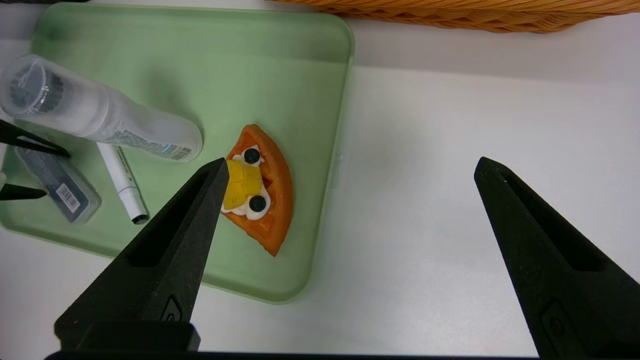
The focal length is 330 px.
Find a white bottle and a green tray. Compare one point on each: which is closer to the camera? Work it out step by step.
White bottle: at (52, 98), depth ≈ 18.7 cm
Green tray: at (232, 68), depth ≈ 33.1 cm
Comparison: 18.7 < 33.1
Answer: white bottle
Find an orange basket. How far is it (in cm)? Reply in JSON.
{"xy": [494, 15], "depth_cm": 24.6}
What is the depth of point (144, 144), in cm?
25.9
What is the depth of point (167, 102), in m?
0.342
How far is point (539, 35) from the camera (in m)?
0.273
